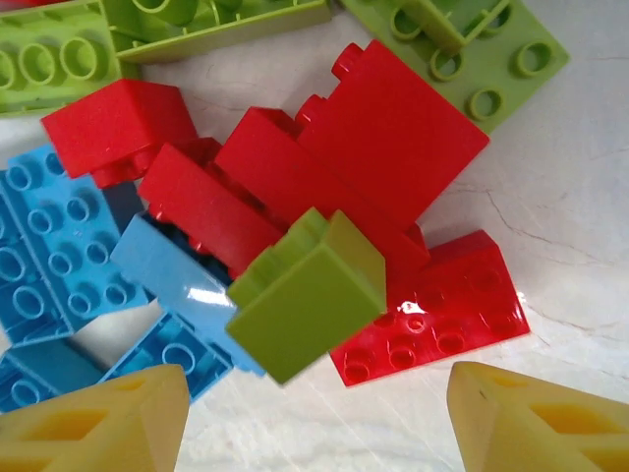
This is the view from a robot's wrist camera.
To grab the stray red lego at <108, 135>, should the gripper move toward the left or right side of the image?
Answer:
left
To approach the stray red lego at <108, 135> from its side facing away from the gripper, should you come in from the right or left, in the camera's view?
Answer:
left
Would the lime green brick at <315, 287> take up more of the picture if it were relocated to the light blue brick at <149, 260>'s position?
Answer:
no
When handing tools across in bottom-to-top image order, which of the light blue brick at <149, 260> or the stray red lego at <108, 135> passes over last?
Answer:
the stray red lego
If a robot wrongly reported which side of the light blue brick at <149, 260> the lime green brick at <315, 287> is on, what did it report, left or right?
Answer:
left
Scanning the photo from top to bottom, which of the stray red lego at <108, 135> or the lime green brick at <315, 287> would you reach last?
Answer:
the lime green brick
